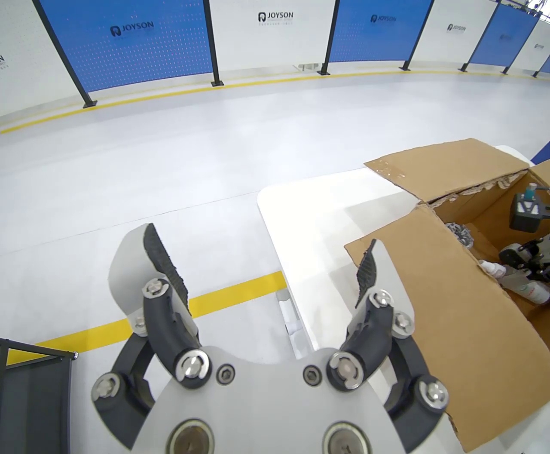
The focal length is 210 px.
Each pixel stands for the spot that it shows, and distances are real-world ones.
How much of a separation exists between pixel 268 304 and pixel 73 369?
2.909ft

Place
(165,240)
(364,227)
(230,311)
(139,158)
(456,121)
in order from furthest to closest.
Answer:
(456,121) > (139,158) > (165,240) > (230,311) > (364,227)

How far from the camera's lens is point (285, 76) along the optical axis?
8.385ft

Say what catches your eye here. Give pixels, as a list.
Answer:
- box [429, 301]
- bottle [522, 288]

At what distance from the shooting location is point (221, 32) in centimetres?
202.3

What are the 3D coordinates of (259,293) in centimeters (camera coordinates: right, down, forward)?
(-3.7, 30.7, 101.4)

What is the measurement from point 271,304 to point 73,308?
0.959 meters

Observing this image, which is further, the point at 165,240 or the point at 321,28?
the point at 321,28

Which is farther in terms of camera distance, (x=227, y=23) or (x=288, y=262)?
(x=227, y=23)

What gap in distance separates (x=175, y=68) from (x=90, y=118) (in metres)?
1.018

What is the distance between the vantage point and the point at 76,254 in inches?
43.04

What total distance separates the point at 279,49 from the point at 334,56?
0.771 metres

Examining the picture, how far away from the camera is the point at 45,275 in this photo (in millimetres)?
1012

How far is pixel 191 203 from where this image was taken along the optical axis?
1333 millimetres

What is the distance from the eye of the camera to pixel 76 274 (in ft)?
3.377

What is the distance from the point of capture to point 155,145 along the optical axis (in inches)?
66.11

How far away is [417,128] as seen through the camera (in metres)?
1.990

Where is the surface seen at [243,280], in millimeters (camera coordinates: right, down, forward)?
(-119, 252, 1050)
